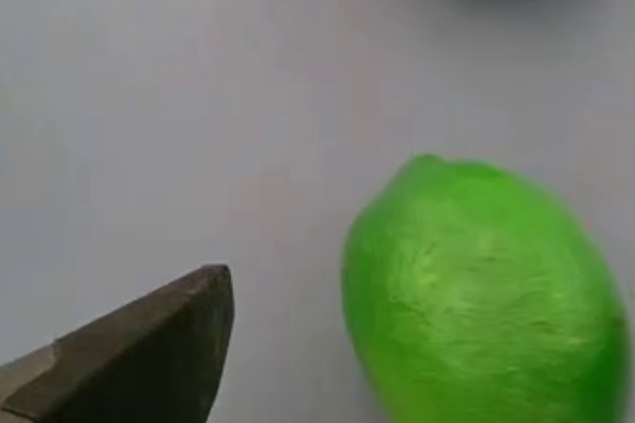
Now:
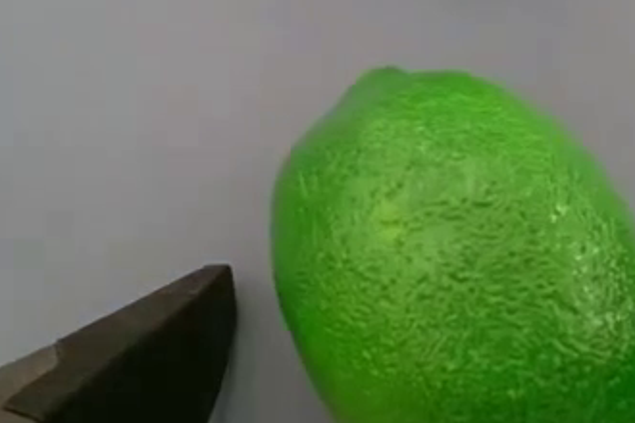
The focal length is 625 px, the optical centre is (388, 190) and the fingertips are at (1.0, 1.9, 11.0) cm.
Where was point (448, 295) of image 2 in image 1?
[466, 321]
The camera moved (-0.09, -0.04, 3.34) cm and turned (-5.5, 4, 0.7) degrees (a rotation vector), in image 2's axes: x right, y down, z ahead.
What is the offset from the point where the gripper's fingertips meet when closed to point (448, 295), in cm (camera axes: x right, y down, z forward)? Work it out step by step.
In image 1: (466, 321)
Lens distortion: small
Without the rotation = (466, 321) rotated by (5.5, -4, -0.7) degrees = (422, 258)
Parallax in y = 258 - 295 = -37 px
Pixels from centre = 258 - 190 = 68 px
Depth = (focal length * move down - pixels from centre * move ahead) / parallax = (625 * (-0.04) - 68 * 3.34) / (-37) = (-25 - 227.12) / (-37) = -252.12 / (-37) = 6.8 cm
Right of the camera = (x - centre x) * depth / focal length = (448 - 388) * 6.8 / 625 = 0.7 cm
Down from the camera = (y - centre y) * depth / focal length = (295 - 190) * 6.8 / 625 = 1.1 cm
From the fingertips = (right, down, depth) - fingertips = (0.7, 1.1, 6.8) - (1.0, 1.9, 11.0) = (-0.3, -0.8, -4.2) cm
If I closed now, would that point be between the fingertips? no
